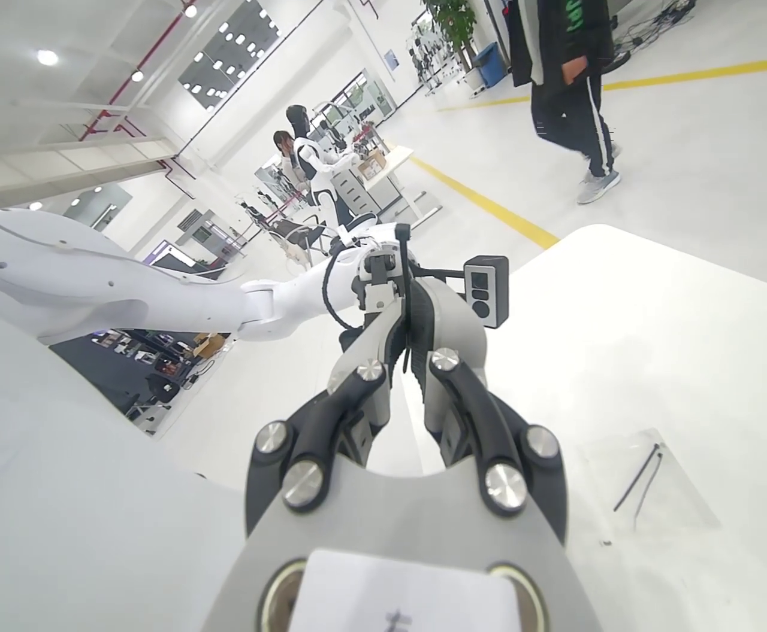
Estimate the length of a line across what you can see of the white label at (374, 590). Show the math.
True span ≈ 3.6 cm
Endpoints: (299, 590), (514, 590)
Apparent span = 514 - 299 = 215 px
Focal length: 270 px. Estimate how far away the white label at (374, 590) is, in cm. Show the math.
Depth = focal length * true span / apparent span = 270 * 3.6 / 215 = 4.5 cm
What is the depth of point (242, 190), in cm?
580.9
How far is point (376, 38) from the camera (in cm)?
523.5
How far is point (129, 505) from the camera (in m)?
0.204
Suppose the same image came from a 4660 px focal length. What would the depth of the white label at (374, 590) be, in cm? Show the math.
Depth = focal length * true span / apparent span = 4660 * 3.6 / 215 = 78.0 cm
